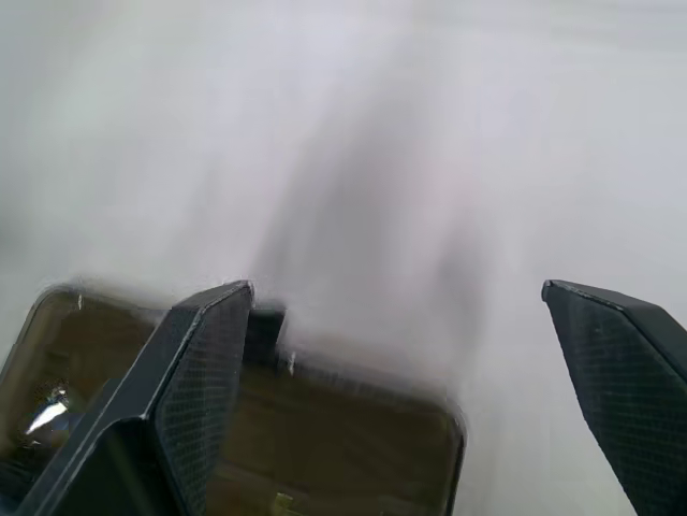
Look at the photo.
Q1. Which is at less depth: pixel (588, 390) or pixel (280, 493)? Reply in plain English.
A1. Pixel (588, 390) is closest.

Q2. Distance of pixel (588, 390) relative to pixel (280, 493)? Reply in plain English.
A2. 0.120 m or so.

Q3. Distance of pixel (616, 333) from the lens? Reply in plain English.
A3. It's roughly 0.074 m from the lens.

